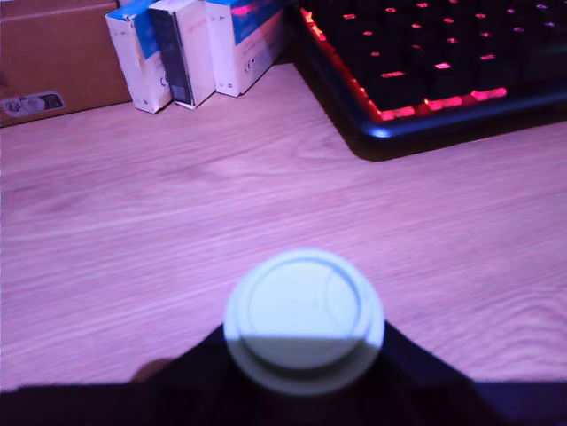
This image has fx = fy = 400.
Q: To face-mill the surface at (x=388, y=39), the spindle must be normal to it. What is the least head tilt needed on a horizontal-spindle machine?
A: Approximately 83°
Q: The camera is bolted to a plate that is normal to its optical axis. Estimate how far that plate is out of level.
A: Approximately 45°
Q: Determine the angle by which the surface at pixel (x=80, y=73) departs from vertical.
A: Approximately 2°
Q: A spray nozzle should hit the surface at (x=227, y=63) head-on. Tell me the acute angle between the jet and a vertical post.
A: Approximately 88°
